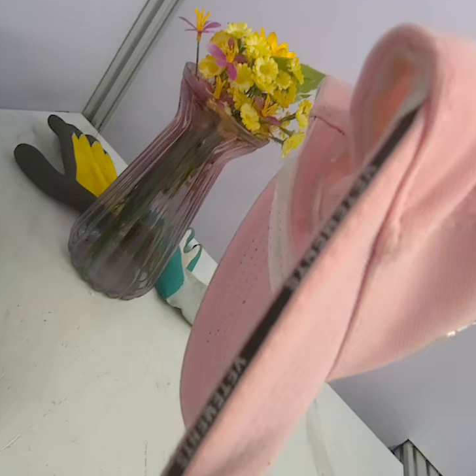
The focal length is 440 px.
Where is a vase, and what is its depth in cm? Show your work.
Pixel: (123, 238)
Edges: (86, 281), (221, 110)
Size in pixels = sqrt((221 - 86)^2 + (281 - 110)^2) = 218 px
Actual size: about 21.1 cm
Depth = focal length * actual size / size in pixels = 440 * 21.1 / 218 = 42.6 cm
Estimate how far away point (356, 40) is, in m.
0.598
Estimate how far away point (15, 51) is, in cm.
52.9
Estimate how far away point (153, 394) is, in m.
0.416
